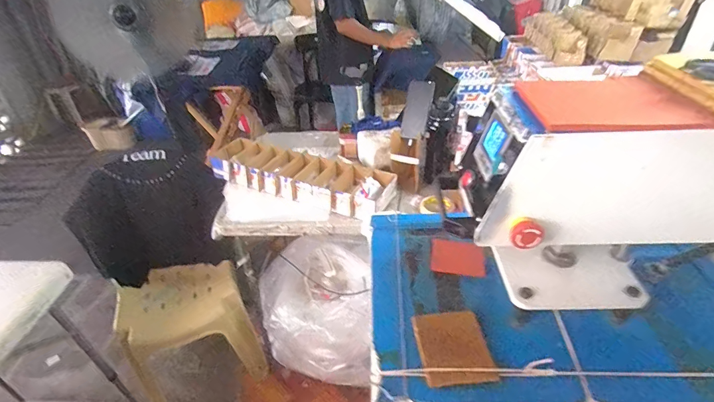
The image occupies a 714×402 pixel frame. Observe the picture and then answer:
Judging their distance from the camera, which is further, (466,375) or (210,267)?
(210,267)

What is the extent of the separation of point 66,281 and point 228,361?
865 mm

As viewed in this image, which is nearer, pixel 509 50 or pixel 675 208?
pixel 675 208

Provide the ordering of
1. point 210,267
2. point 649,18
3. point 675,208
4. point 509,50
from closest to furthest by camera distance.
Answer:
point 675,208 < point 649,18 < point 509,50 < point 210,267

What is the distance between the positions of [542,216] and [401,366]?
0.281 metres

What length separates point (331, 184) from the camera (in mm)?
1232

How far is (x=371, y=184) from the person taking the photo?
3.964ft

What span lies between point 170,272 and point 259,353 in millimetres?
502

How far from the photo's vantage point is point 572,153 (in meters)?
0.420

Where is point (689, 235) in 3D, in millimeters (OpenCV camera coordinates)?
(424, 44, 489)

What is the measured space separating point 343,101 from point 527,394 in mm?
1912

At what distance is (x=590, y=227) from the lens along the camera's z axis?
482 millimetres

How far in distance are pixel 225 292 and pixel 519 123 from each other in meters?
1.239

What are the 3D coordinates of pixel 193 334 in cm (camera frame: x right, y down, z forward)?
(-53.3, 43.6, 125.1)

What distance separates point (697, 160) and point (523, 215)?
0.606ft

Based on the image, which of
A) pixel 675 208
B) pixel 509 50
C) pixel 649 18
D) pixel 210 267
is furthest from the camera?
pixel 210 267

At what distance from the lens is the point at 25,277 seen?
3.384 feet

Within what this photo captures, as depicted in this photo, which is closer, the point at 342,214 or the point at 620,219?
the point at 620,219

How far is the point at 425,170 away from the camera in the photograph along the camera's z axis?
48.21 inches

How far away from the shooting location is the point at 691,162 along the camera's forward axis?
41.9 centimetres

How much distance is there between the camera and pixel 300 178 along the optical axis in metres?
1.210

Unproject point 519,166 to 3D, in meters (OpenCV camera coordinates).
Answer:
(0.183, -0.038, 0.431)

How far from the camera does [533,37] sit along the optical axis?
4.352 ft
